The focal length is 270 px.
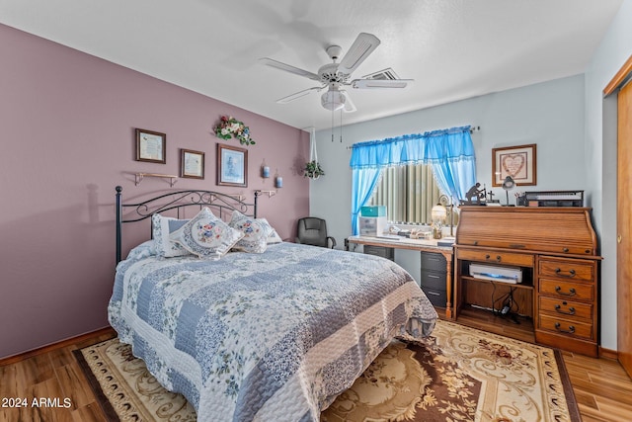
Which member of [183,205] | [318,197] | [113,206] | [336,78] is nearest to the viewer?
[336,78]

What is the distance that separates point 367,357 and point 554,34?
9.49 ft

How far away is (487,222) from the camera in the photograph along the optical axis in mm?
2865

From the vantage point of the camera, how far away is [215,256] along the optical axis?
2.51 meters

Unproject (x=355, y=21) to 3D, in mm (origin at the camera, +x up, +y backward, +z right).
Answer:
(1434, -2016, 303)

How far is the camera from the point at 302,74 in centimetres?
211

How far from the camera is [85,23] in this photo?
2.08 metres

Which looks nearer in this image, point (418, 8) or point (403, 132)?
point (418, 8)

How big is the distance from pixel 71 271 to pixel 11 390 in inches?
37.0

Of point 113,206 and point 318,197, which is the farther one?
point 318,197

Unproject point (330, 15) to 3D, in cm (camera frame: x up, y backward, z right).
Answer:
(143, -195, 10)

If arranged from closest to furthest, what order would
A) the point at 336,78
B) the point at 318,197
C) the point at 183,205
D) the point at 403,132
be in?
the point at 336,78 → the point at 183,205 → the point at 403,132 → the point at 318,197

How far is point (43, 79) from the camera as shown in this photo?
229cm

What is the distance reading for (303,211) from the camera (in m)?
5.03

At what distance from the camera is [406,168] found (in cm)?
405

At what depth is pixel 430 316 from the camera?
2.33 meters

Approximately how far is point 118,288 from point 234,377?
180 centimetres

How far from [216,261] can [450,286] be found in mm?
2580

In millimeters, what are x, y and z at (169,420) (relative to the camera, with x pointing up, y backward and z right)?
(-1243, -1582, -871)

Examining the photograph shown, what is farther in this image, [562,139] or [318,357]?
[562,139]

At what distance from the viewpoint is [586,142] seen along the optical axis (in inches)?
106

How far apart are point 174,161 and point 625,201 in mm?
4203

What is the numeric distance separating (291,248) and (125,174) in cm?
190
